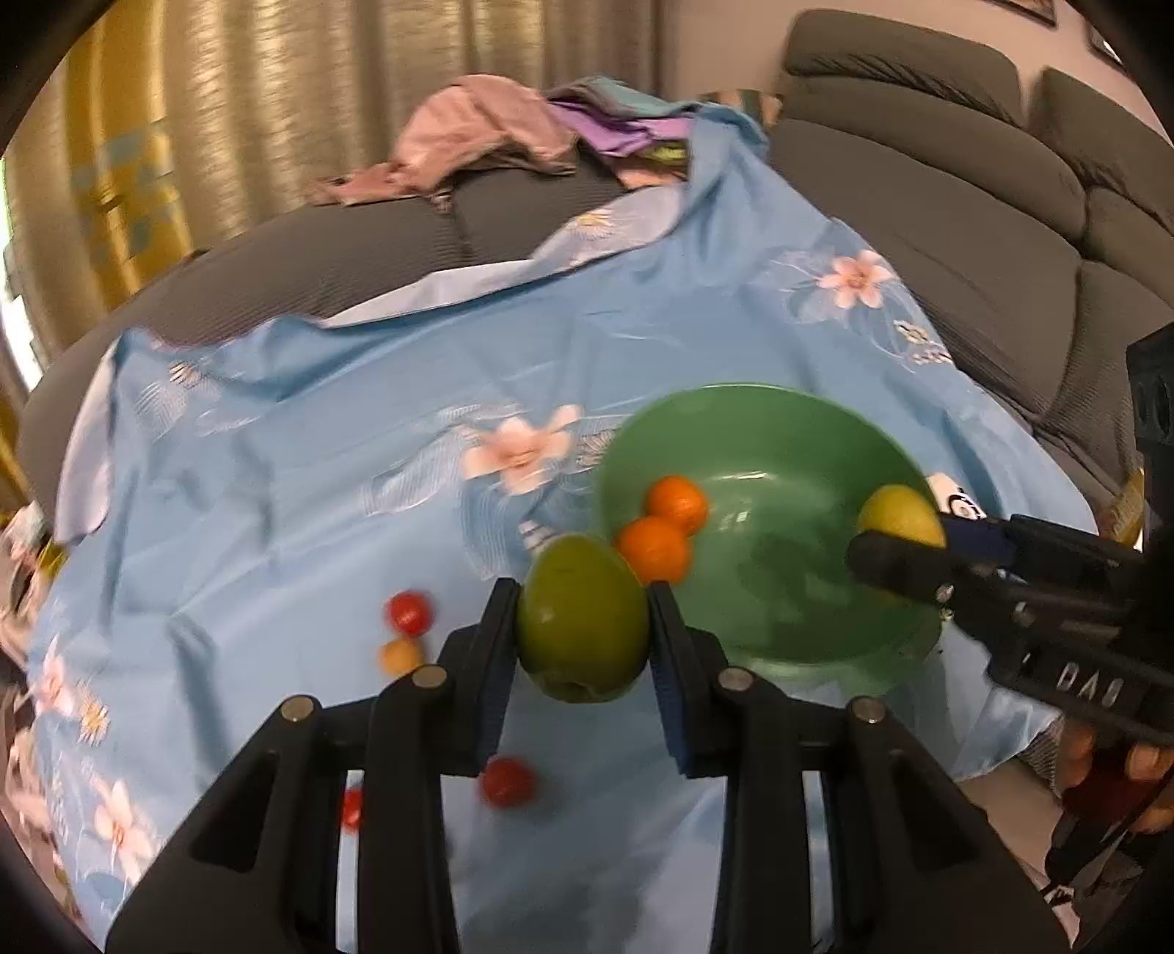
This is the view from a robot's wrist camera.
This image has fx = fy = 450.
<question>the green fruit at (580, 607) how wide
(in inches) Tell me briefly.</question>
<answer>1.2 in or so.</answer>
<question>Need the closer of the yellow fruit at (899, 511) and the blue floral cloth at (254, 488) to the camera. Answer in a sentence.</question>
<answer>The closer one is the yellow fruit.</answer>
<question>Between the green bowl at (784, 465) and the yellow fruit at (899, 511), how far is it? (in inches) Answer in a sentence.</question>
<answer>It comes to 7.5 in.</answer>
